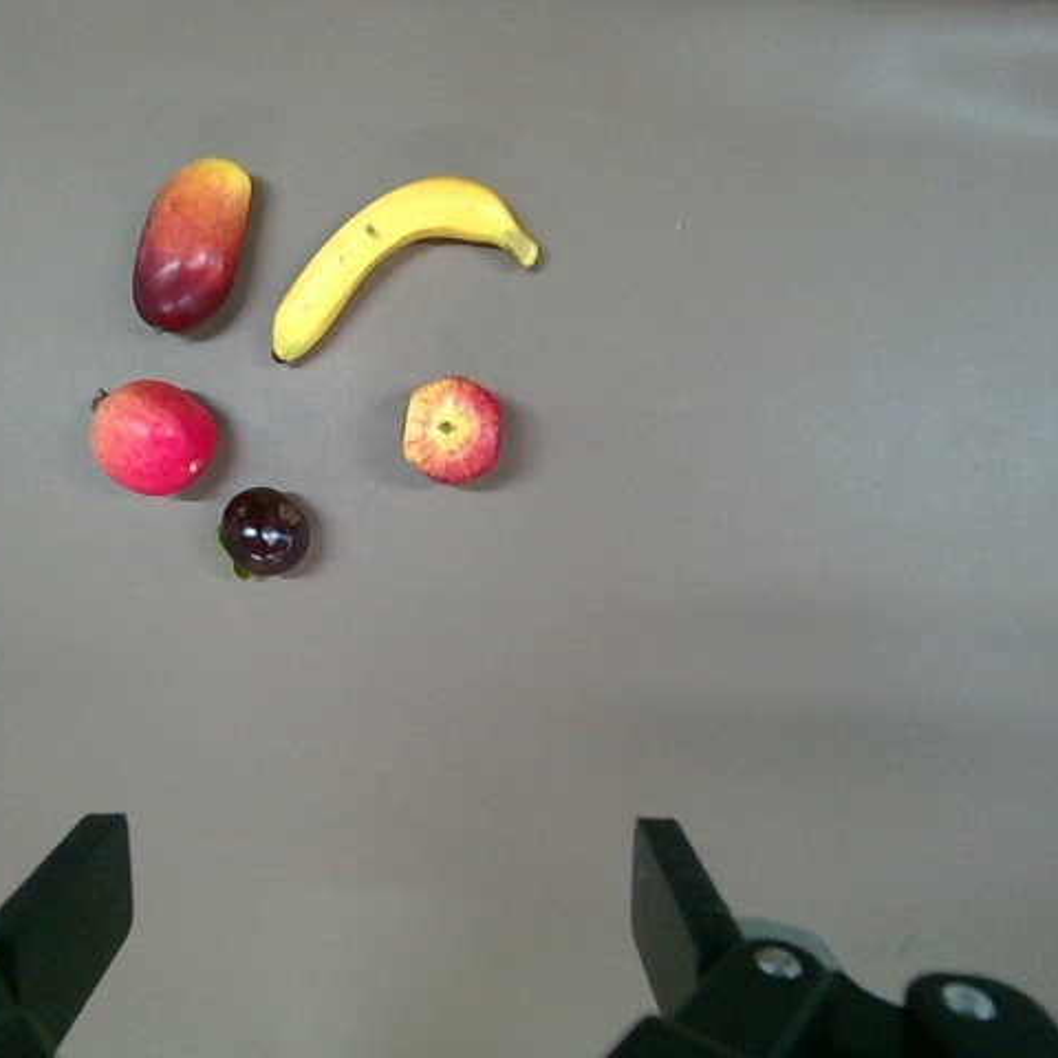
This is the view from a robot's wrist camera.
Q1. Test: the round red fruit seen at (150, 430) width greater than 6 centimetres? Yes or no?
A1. Yes.

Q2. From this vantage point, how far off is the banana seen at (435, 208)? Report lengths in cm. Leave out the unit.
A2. 56.2

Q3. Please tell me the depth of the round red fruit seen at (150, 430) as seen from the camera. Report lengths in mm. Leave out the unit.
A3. 555

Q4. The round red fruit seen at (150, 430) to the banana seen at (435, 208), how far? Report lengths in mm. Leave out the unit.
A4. 237

